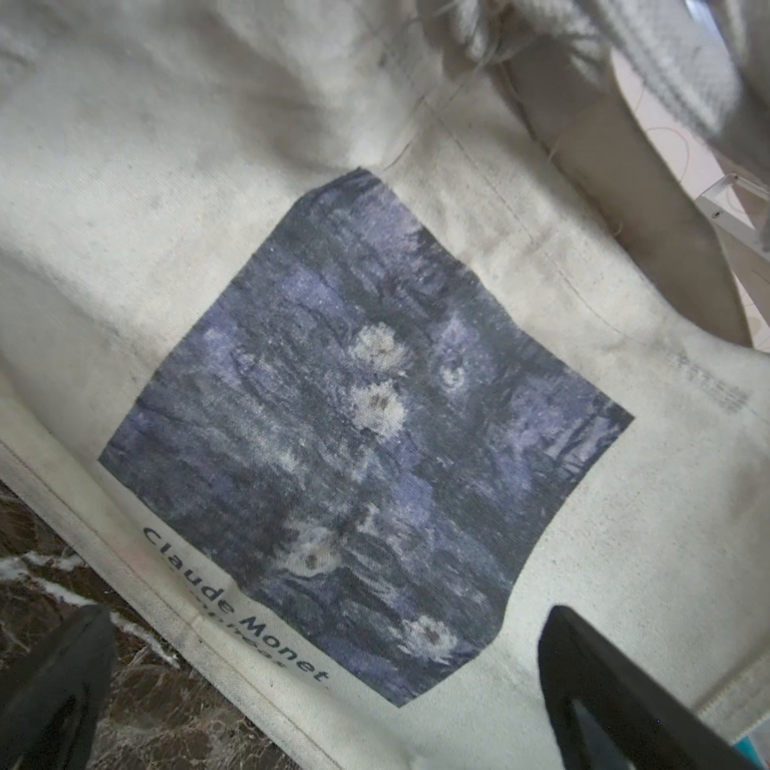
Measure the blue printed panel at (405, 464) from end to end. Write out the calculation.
Real size ≈ 15.0 cm
Edge pixels: (213, 304), (523, 563)
Size in the image = sqrt((523 - 213)^2 + (563 - 304)^2) = 404 px
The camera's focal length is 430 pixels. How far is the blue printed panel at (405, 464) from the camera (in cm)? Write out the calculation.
Depth = focal length * real size / size in the image = 430 * 15.0 / 404 = 16.0 cm
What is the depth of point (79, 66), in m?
0.13
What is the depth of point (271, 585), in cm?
17.7
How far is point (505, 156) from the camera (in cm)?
15.4
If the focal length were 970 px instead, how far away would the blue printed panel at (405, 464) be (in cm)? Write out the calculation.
Depth = focal length * real size / size in the image = 970 * 15.0 / 404 = 36.0 cm
